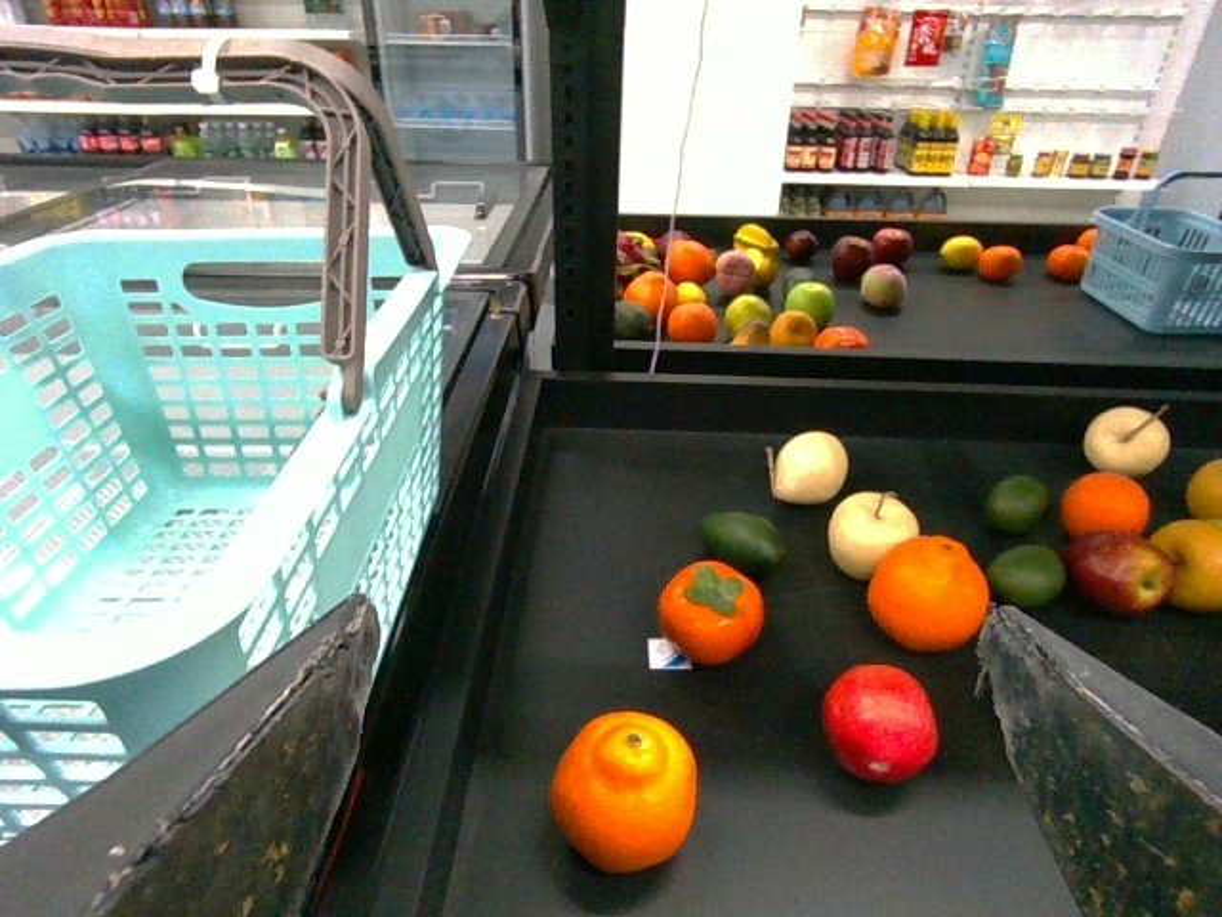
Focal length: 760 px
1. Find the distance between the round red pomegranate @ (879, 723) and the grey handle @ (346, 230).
The vector from the round red pomegranate @ (879, 723) to the grey handle @ (346, 230) has a length of 45.4 centimetres.
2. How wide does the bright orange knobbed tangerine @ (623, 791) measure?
To fit around the bright orange knobbed tangerine @ (623, 791), the fingers should spread 9.2 centimetres.
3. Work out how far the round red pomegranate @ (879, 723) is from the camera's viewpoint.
The distance between the lens and the round red pomegranate @ (879, 723) is 51.7 centimetres.
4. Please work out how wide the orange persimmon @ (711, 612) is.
Measured across, the orange persimmon @ (711, 612) comes to 8.3 centimetres.
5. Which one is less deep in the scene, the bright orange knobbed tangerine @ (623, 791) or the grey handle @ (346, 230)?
Of the bright orange knobbed tangerine @ (623, 791) and the grey handle @ (346, 230), nearest the camera position is the grey handle.
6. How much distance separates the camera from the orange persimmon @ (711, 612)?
The orange persimmon @ (711, 612) is at a depth of 61.3 centimetres.
